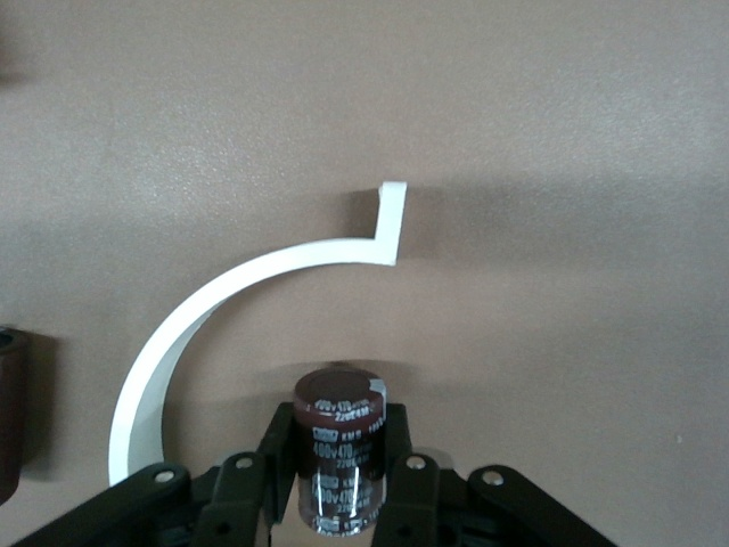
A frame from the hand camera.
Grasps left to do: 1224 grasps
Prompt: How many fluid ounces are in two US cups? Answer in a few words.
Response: 16 fluid ounces

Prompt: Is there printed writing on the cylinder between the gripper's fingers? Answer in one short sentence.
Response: Yes, there is printed writing on the cylinder.

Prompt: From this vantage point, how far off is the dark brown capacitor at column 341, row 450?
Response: 13.2 centimetres

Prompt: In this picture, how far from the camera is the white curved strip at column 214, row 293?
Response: 13.5 centimetres

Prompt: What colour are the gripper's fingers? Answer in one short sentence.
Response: The gripper's fingers are black.

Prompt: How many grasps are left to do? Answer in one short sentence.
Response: There are 1224 grasps left to do.

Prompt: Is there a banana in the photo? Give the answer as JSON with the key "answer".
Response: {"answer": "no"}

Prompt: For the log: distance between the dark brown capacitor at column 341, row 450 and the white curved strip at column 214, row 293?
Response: 6.1 centimetres

